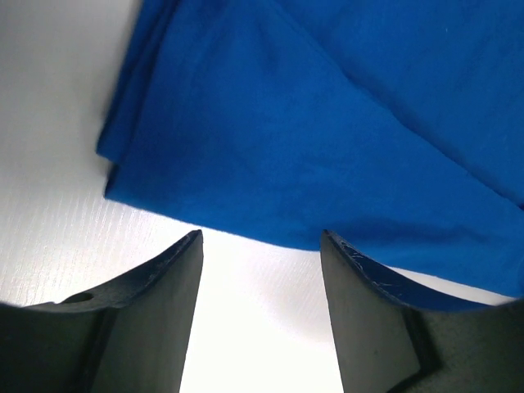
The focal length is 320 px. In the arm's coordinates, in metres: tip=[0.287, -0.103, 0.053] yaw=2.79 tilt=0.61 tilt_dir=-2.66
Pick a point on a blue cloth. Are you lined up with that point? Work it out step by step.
Blue cloth: at (272, 122)
Where the gripper would land if lowered straight down: (234, 203)
Error right in the picture ≈ 0.022 m
Error up in the picture ≈ 0.043 m
Picture right, in the arm's axes = (cos(yaw), sin(yaw)) = (cos(2.79), sin(2.79)) = (-0.939, 0.344)
Picture up, in the arm's axes = (-sin(yaw), cos(yaw)) = (-0.344, -0.939)
Move = error right * picture right + error up * picture up = 0.022 * (-0.939, 0.344) + 0.043 * (-0.344, -0.939) = (-0.035, -0.033) m
Target = tip + move = (0.287, -0.103) + (-0.035, -0.033) = (0.252, -0.136) m
Distance to move = sqrt((-0.035)^2 + (-0.033)^2) = 0.048 m
Lined up (within 0.02 m)? 0.048 >= 0.02, so no
